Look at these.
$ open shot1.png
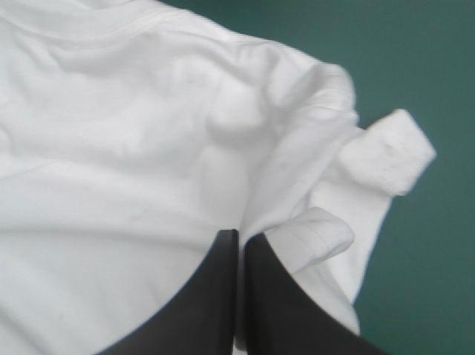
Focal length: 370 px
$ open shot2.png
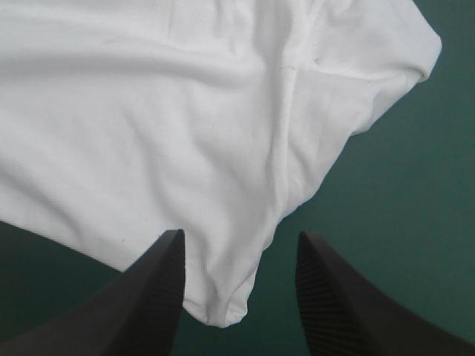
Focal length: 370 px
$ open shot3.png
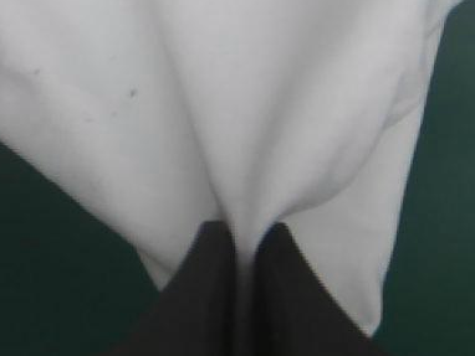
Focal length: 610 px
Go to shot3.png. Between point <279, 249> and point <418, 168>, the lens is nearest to point <279, 249>.
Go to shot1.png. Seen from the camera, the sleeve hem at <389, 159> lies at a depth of 9 in.
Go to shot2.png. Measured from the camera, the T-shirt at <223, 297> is 10 in away.
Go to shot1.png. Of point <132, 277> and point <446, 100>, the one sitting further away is point <132, 277>.
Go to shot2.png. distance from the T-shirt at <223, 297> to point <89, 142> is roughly 6 in
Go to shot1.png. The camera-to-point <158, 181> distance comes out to 10 in.
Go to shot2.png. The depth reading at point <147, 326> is 3 in.
